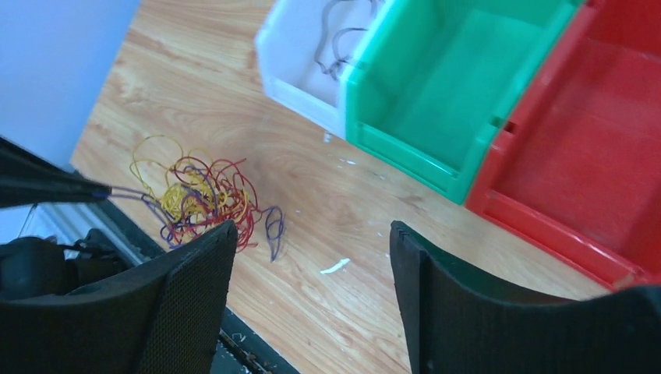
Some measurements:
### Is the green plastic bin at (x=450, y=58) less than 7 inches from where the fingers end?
no

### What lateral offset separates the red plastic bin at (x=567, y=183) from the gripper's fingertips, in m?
0.192 metres to the right

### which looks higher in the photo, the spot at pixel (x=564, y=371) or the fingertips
the fingertips

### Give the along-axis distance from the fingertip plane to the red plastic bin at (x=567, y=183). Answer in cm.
approximately 8.6 centimetres

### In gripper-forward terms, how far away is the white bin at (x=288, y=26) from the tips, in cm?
approximately 26.2 centimetres

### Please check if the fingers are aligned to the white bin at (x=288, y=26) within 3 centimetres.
no

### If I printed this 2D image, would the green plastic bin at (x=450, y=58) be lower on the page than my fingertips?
no

